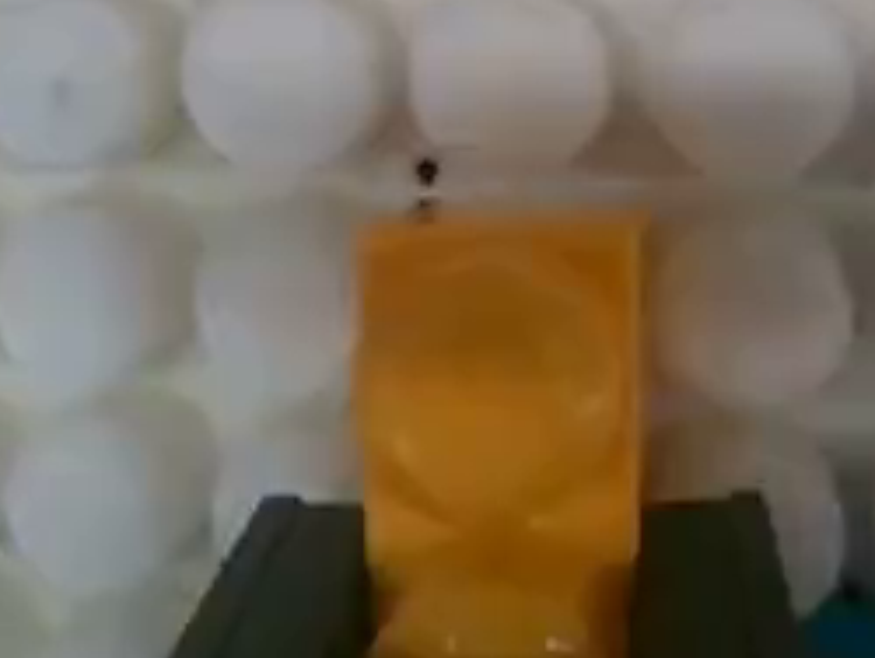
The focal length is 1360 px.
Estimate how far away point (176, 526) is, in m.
0.196
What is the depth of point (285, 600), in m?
0.121
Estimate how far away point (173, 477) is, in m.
0.196
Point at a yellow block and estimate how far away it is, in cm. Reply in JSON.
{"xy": [491, 488], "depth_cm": 12.7}
